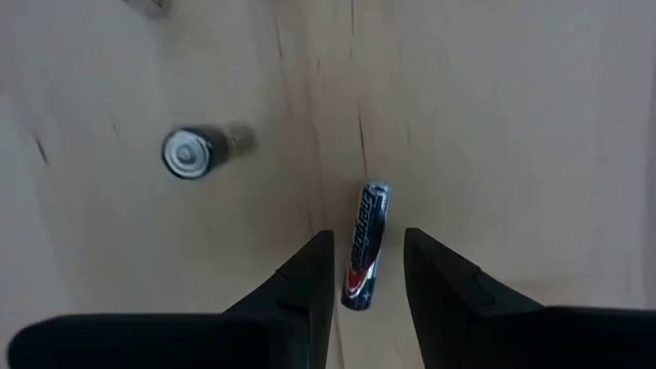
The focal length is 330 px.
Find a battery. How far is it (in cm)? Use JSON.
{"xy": [374, 195], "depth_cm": 10.2}
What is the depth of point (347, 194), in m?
0.109
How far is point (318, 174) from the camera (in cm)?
10.7
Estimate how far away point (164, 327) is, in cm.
3.5
